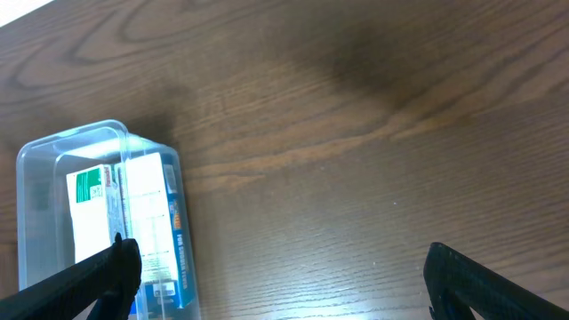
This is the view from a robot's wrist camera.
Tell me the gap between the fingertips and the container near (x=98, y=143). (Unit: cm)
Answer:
Approximately 28 cm
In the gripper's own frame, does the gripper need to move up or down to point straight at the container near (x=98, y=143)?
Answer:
Down
